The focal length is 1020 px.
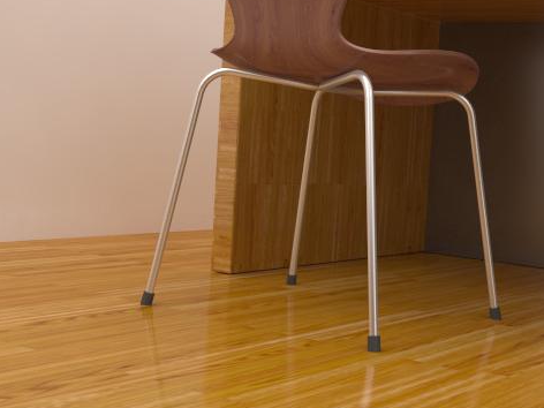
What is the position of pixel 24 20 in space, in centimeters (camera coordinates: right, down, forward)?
(-52, -39, 222)

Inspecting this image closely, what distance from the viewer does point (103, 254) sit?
2115 mm

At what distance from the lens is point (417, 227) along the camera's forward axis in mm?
2449

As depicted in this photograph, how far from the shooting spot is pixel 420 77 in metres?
1.46

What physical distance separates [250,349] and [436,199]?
49.9 inches

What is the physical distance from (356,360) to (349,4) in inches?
42.5

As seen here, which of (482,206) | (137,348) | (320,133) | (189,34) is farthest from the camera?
(189,34)

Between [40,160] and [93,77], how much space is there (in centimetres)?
24

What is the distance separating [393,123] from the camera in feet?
7.61

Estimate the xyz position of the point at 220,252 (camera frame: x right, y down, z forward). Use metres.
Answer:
(-0.10, 0.09, 1.93)

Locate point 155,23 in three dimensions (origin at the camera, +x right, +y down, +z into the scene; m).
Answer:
(-0.28, -0.44, 2.51)

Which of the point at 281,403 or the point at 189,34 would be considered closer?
the point at 281,403

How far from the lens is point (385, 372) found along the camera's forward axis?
1.19 metres

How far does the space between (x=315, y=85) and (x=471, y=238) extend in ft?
3.32

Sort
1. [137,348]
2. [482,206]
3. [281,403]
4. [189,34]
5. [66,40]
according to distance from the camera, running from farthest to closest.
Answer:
[189,34]
[66,40]
[482,206]
[137,348]
[281,403]

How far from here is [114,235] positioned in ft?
8.08

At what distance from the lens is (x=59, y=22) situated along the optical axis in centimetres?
229

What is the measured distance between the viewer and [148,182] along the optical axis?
100 inches

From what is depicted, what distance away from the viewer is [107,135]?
2.43 m

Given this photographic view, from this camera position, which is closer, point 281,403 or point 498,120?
point 281,403

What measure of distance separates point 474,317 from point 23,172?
110 centimetres

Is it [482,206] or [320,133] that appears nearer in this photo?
[482,206]

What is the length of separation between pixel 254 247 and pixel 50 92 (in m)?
0.64
